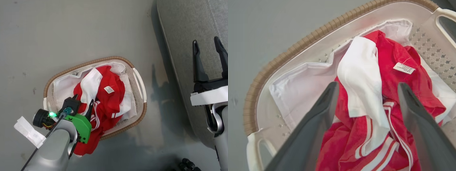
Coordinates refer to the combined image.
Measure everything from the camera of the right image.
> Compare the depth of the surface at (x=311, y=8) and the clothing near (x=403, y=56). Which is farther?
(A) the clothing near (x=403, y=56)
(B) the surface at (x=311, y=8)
(B)
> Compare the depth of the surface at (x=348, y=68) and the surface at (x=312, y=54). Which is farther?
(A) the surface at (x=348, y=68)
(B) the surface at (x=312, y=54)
(B)
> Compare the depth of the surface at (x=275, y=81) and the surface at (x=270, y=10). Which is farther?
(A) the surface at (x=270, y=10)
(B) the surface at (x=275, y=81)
(A)
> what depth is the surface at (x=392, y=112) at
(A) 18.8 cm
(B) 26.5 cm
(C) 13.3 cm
(A)
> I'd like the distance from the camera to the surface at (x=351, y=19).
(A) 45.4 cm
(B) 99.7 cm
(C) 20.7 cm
(C)
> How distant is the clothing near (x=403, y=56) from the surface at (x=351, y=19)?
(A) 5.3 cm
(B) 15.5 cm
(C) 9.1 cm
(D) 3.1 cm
(C)
